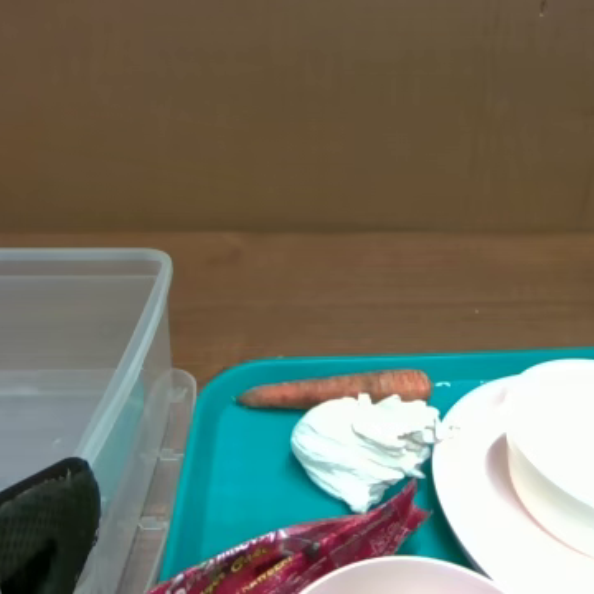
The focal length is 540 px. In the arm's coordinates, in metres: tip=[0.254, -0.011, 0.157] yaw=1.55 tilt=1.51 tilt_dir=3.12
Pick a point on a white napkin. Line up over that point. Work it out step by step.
White napkin: pixel (363, 443)
Going straight down, the gripper lands: below the image
Offset right in the image ≈ 0.011 m
Offset up in the image ≈ 0.146 m
Image right, in the arm's axes = (cos(yaw), sin(yaw)) = (cos(1.55), sin(1.55)) = (0.021, 1.000)
Image up, in the arm's axes = (-sin(yaw), cos(yaw)) = (-1.000, 0.021)
Move = offset right × image right + offset up × image up = 0.011 × (0.021, 1.000) + 0.146 × (-1.000, 0.021) = (-0.146, 0.014) m
New position = tip + move = (0.254, -0.011) + (-0.146, 0.014) = (0.108, 0.003) m
Distance to move = √((-0.146)² + 0.014²) = 0.147 m
Lined up before the move (within 0.02 m)? 0.147 ≥ 0.02, so no
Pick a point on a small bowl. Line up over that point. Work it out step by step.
Small bowl: pixel (381, 571)
Going straight down, the gripper lands: below the image
Offset right in the image ≈ 0.017 m
Offset up in the image ≈ 0.064 m
Image right, in the arm's axes = (cos(yaw), sin(yaw)) = (cos(1.55), sin(1.55)) = (0.021, 1.000)
Image up, in the arm's axes = (-sin(yaw), cos(yaw)) = (-1.000, 0.021)
Move = offset right × image right + offset up × image up = 0.017 × (0.021, 1.000) + 0.064 × (-1.000, 0.021) = (-0.064, 0.018) m
New position = tip + move = (0.254, -0.011) + (-0.064, 0.018) = (0.190, 0.007) m
Distance to move = √((-0.064)² + 0.018²) = 0.066 m
Lined up before the move (within 0.02 m)? 0.066 ≥ 0.02, so no
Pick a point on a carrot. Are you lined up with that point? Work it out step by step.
Carrot: pixel (294, 395)
Going straight down, the gripper lands: below the image
Offset right in the image ≈ -0.032 m
Offset up in the image ≈ 0.206 m
Image right, in the arm's axes = (cos(yaw), sin(yaw)) = (cos(1.55), sin(1.55)) = (0.021, 1.000)
Image up, in the arm's axes = (-sin(yaw), cos(yaw)) = (-1.000, 0.021)
Move = offset right × image right + offset up × image up = -0.032 × (0.021, 1.000) + 0.206 × (-1.000, 0.021) = (-0.207, -0.028) m
New position = tip + move = (0.254, -0.011) + (-0.207, -0.028) = (0.047, -0.039) m
Distance to move = √((-0.207)² + (-0.028)²) = 0.209 m
Lined up (within 0.02 m)? 0.209 ≥ 0.02, so no
